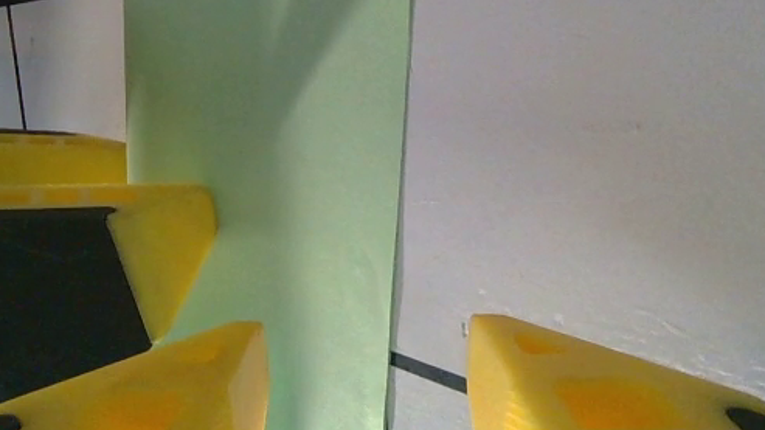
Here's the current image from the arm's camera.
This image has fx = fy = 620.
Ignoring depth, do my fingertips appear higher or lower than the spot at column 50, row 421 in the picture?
In the picture, the fingertips appear higher than the spot at column 50, row 421.

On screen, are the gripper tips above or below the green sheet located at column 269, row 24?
The gripper tips appear below the green sheet located at column 269, row 24 in the frame.

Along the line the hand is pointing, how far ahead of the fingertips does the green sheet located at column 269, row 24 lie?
That'd be 3.4 inches.

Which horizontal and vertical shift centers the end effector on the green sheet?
0.9 inches to the left and 1.0 inches up, then it's aligned.

